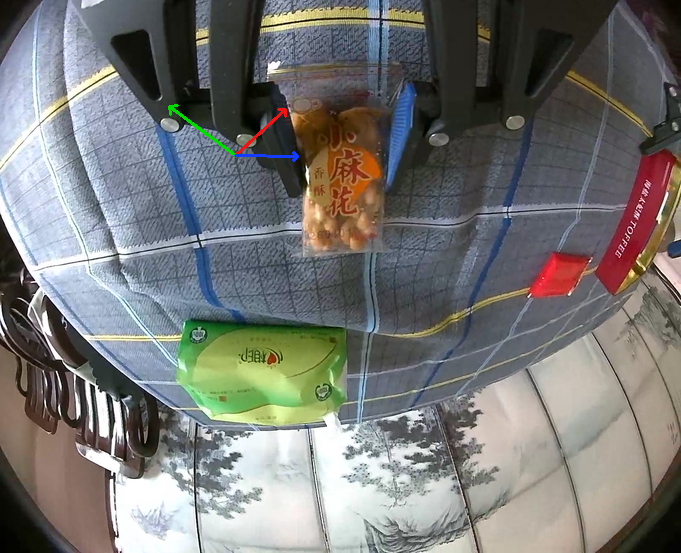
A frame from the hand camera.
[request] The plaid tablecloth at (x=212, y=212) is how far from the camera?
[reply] 5.0 inches
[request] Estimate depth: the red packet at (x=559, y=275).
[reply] 8.4 inches
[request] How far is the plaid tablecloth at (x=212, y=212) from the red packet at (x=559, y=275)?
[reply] 12.5 inches
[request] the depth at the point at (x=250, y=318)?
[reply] 7.3 inches
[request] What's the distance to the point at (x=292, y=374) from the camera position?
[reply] 6.6 inches
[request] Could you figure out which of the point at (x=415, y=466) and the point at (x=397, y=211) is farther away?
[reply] the point at (x=415, y=466)
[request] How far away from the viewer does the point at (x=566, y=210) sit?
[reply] 6.6 inches
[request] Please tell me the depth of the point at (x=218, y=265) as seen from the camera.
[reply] 5.6 inches
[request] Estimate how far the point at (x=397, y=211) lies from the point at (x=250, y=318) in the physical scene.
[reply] 5.1 inches
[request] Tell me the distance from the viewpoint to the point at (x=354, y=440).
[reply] 31.2 inches
